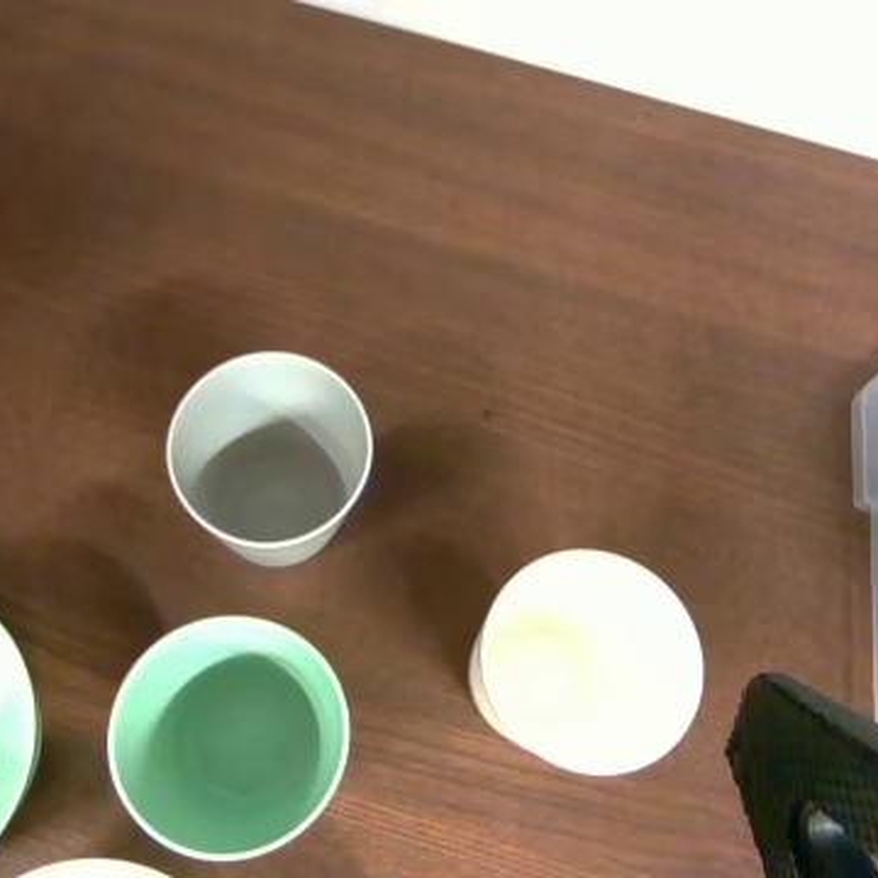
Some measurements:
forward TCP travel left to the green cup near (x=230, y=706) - 181 mm
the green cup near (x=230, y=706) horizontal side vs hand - left
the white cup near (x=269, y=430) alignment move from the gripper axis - left 44 mm, then down 82 mm
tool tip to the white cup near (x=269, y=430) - 272 mm
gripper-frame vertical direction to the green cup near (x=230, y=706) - down
